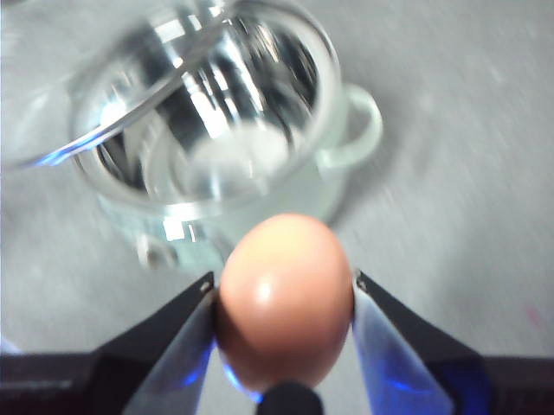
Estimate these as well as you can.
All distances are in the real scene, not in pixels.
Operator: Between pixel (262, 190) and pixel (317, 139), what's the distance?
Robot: roughly 58 mm
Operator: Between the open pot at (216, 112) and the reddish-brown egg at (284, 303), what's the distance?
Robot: roughly 378 mm
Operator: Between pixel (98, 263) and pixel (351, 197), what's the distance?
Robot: roughly 285 mm
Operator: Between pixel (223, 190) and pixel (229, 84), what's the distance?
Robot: roughly 119 mm
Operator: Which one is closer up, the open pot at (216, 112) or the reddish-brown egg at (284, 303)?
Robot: the reddish-brown egg
